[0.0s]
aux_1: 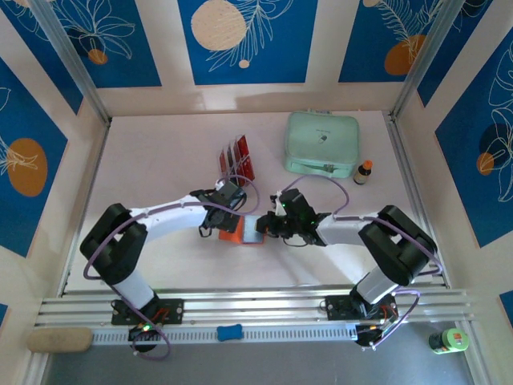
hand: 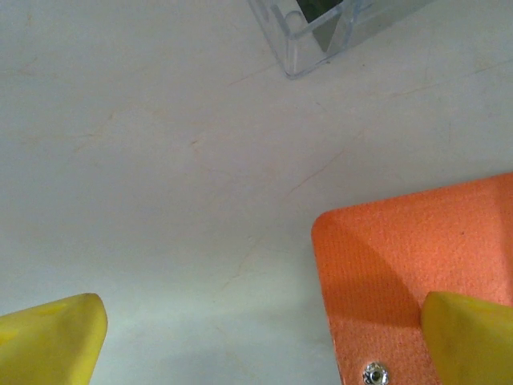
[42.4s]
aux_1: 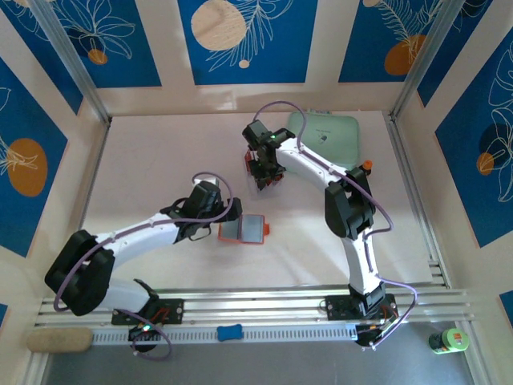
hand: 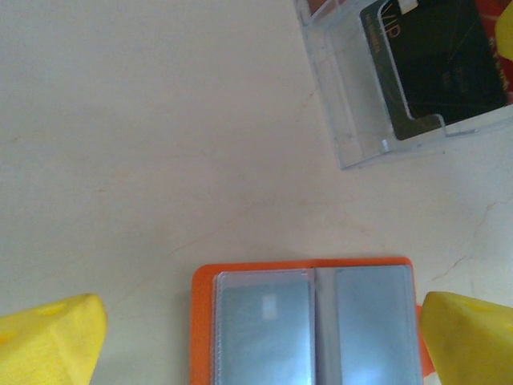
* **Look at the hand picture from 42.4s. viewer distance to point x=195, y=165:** 0.167 m
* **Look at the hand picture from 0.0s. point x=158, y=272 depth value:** 0.141 m
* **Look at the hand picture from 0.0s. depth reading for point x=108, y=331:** 0.150 m
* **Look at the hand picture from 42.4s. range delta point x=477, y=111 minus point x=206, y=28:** -0.026 m
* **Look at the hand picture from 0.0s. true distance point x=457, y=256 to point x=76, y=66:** 0.174 m
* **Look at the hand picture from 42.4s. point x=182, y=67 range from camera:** 0.174 m
